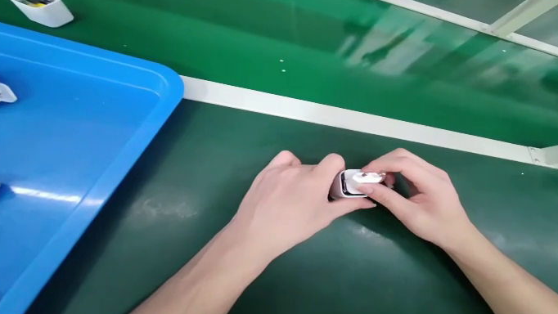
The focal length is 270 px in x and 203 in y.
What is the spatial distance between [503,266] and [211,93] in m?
0.39

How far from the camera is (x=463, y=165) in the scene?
380 mm

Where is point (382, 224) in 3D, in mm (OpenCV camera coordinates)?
(117, 97, 315)

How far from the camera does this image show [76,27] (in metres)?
0.39

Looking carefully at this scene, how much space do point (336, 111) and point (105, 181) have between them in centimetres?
26.3

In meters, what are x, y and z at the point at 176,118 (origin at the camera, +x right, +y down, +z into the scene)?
(-0.116, -0.061, 0.320)

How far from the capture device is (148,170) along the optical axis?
12.04 inches

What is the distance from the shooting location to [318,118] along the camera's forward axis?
1.150 ft

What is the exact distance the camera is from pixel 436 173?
25.2cm

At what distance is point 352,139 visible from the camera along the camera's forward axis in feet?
1.16

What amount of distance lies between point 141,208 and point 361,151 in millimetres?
255

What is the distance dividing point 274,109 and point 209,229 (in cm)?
18.3

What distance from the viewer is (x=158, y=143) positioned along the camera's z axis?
0.31 m

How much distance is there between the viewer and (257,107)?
13.30 inches

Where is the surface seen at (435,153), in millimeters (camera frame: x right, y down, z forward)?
(230, -4, 375)

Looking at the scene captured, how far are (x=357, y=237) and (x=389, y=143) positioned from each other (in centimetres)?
16.2

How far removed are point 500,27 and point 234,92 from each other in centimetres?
69.5

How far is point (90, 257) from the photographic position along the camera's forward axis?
282 mm
